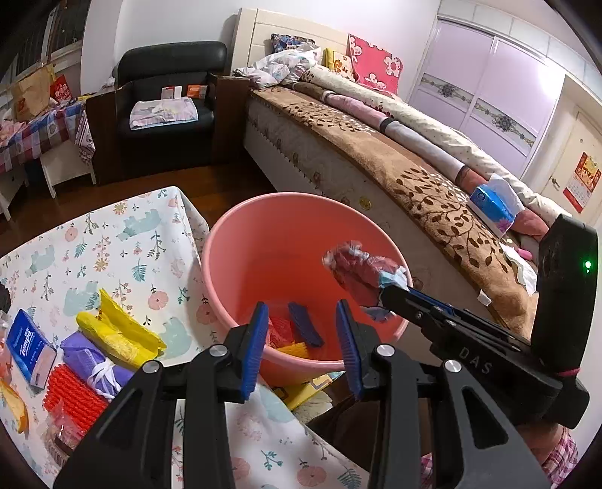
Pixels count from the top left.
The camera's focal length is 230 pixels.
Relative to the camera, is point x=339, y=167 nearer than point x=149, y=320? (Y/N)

N.

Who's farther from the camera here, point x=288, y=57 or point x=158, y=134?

Point x=288, y=57.

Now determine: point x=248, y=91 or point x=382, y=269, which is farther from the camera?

Point x=248, y=91.

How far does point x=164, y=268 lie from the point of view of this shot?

21.4 centimetres.

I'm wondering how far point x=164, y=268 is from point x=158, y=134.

105.3 centimetres.

